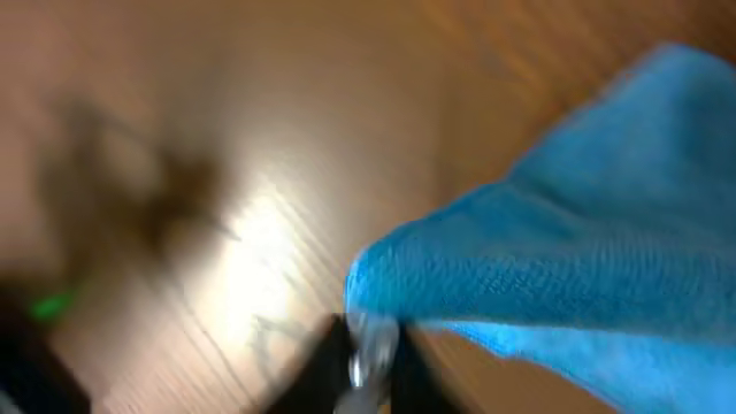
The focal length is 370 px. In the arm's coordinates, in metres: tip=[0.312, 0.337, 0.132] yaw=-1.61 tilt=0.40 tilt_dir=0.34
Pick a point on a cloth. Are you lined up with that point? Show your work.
Cloth: pixel (598, 219)
Spot straight below the gripper: (363, 342)
Error right in the picture ~ 0.108 m
Error up in the picture ~ 0.022 m
Picture right, in the arm's axes = (cos(yaw), sin(yaw)) = (cos(-1.61), sin(-1.61)) = (-0.039, -0.999)
Picture up, in the arm's axes = (-sin(yaw), cos(yaw)) = (0.999, -0.039)
Move = error right * picture right + error up * picture up = 0.108 * (-0.039, -0.999) + 0.022 * (0.999, -0.039) = (0.018, -0.109) m
New position = tip + move = (0.312, 0.337) + (0.018, -0.109) = (0.330, 0.228) m
Distance to move = sqrt(0.018**2 + (-0.109)**2) = 0.110 m
Lined up (within 0.02 m)? 0.110 >= 0.02, so no
